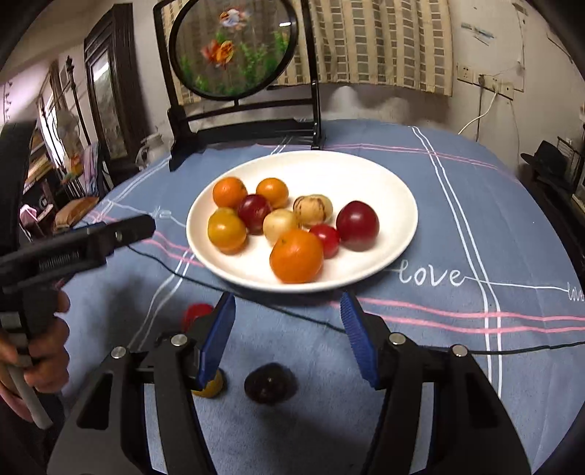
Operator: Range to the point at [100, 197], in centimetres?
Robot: About 136cm.
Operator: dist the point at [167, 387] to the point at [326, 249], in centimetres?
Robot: About 16cm, straight-line.
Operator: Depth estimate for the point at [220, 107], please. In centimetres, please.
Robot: Looks like 108cm.
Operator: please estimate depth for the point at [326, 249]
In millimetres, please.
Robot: I'd say 193mm.
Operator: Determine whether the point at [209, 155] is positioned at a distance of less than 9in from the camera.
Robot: no
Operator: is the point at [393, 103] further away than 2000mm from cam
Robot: no
